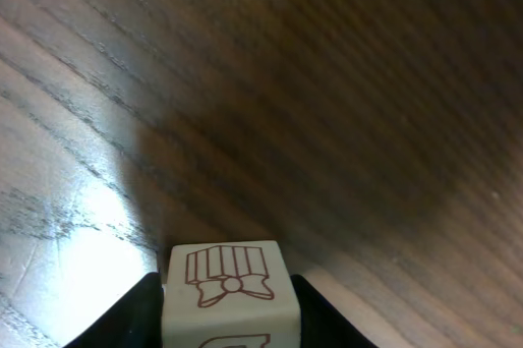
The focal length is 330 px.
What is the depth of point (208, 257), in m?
0.09
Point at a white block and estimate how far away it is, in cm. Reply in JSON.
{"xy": [232, 312], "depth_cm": 7.2}
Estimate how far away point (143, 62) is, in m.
0.08
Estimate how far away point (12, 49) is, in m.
0.07
